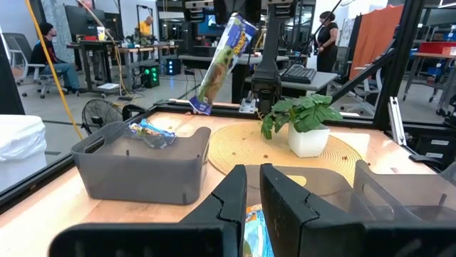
Measured from the fingertips in the gripper frame, the granola bar at (222, 63) lies 2.1 cm to the left, 3.5 cm up and 22.4 cm forward.
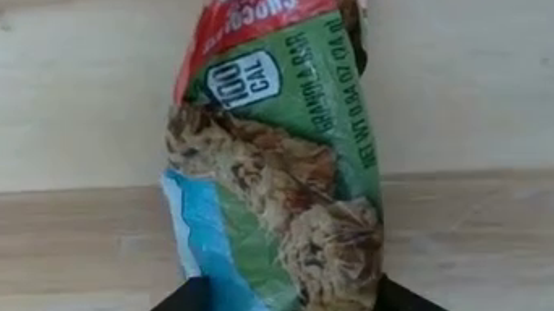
Measured from the fingertips in the gripper frame, the granola bar at (277, 250) lies 0.2 cm to the left, 1.7 cm up and 1.5 cm back.
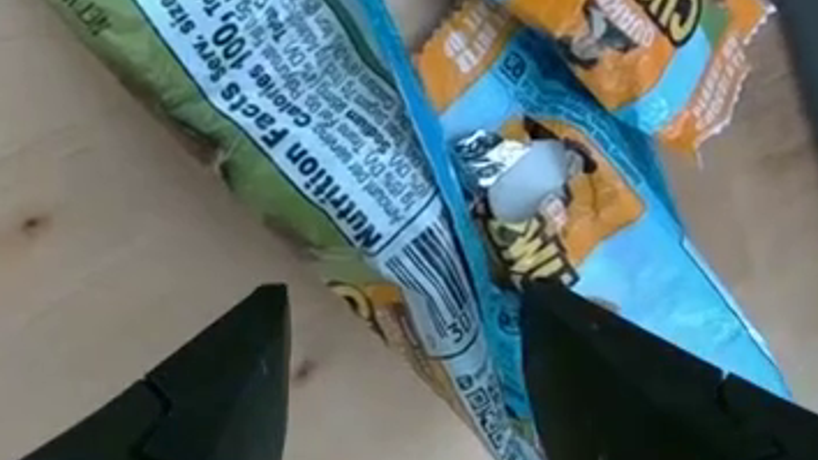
Measured from the fingertips in the gripper frame, the green-backed granola bar at (246, 38) lies 2.2 cm to the left, 3.8 cm up and 0.3 cm forward.
